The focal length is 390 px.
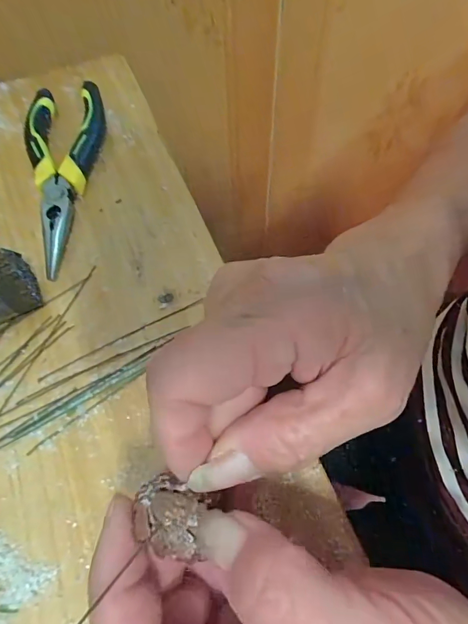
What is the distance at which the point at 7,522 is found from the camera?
0.182 metres

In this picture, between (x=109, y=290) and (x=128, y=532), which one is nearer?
(x=128, y=532)

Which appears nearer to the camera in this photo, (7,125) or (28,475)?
(28,475)

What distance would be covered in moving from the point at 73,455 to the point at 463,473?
0.747 ft

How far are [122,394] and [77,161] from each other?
16.1 centimetres

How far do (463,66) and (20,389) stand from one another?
2.465 feet

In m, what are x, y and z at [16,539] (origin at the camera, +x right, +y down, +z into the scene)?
(-0.099, 0.103, 0.179)

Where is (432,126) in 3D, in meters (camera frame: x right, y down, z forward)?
(0.345, -0.322, 0.682)

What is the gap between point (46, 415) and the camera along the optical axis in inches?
7.98

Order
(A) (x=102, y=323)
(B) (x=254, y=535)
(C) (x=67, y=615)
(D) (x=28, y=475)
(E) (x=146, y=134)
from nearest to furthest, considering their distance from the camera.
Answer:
(B) (x=254, y=535), (C) (x=67, y=615), (D) (x=28, y=475), (A) (x=102, y=323), (E) (x=146, y=134)

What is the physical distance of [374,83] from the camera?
1.951ft

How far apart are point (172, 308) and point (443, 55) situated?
2.083ft

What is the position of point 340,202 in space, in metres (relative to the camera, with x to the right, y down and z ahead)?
(0.205, -0.212, 0.755)

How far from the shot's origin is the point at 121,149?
0.958ft

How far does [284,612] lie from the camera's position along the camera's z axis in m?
0.092

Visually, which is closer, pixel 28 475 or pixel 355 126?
pixel 28 475

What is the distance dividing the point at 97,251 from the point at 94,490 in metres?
0.140

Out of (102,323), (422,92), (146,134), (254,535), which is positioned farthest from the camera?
(422,92)

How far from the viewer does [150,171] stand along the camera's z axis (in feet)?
0.921

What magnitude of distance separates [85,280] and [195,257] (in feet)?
0.225

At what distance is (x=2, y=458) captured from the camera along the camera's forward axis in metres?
0.194

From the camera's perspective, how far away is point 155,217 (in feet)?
0.862

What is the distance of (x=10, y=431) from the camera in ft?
0.656
